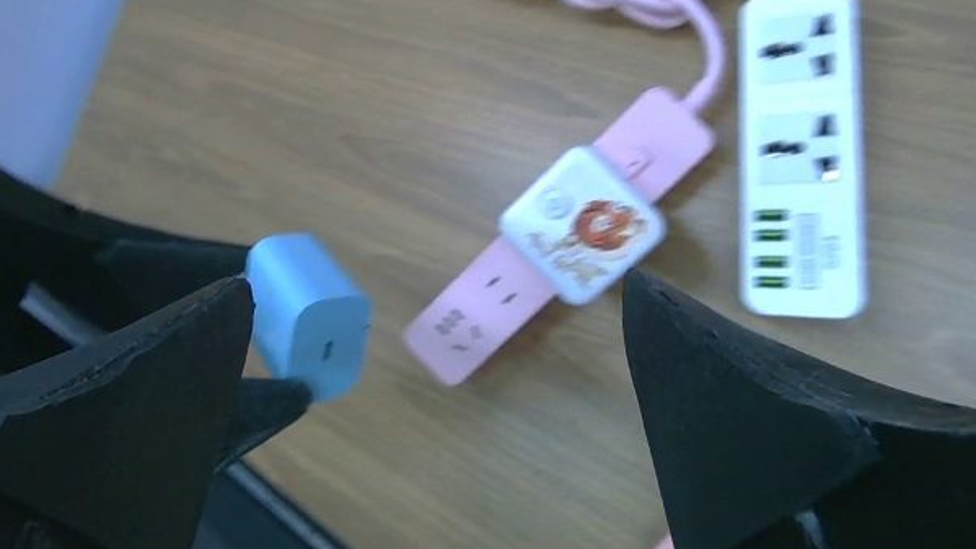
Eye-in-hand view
Reading this photo left to right like a line of text, which comes first, the plug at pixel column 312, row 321 or the white power strip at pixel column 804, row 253?
=> the plug
To approach the white power strip from the side away from the plug, do I come in from the right or left, in the camera view?
=> right
If the rule is 'grab the white power strip unless it is farther from the camera than the plug', should the white power strip be grabbed?
=> no
Does the white power strip fall short of being as far from the camera as the plug?
=> no
